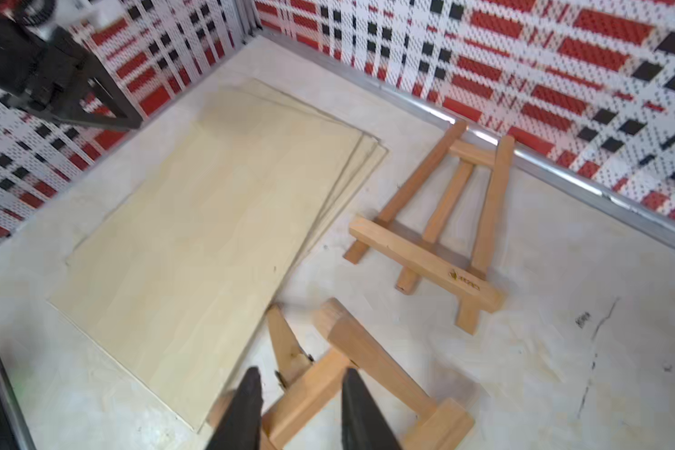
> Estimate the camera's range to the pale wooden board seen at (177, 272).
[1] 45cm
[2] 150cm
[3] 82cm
1
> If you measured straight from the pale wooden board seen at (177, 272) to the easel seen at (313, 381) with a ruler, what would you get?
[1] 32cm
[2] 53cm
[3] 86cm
1
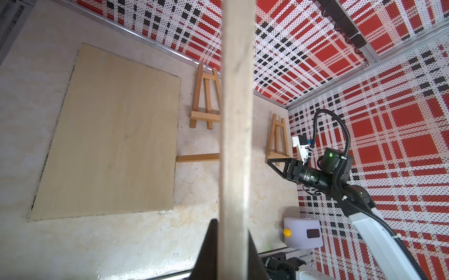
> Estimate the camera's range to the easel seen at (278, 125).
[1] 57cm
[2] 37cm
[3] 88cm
3
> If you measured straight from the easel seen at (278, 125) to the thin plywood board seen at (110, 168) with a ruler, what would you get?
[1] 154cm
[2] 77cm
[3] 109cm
2
